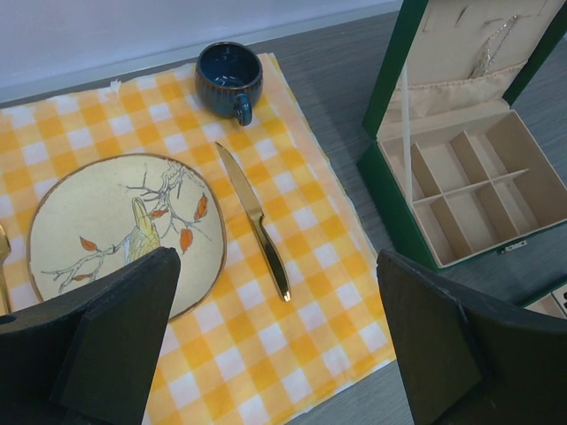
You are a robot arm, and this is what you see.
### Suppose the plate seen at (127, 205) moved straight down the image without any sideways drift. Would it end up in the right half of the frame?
no

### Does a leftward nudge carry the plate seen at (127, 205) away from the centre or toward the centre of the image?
away from the centre

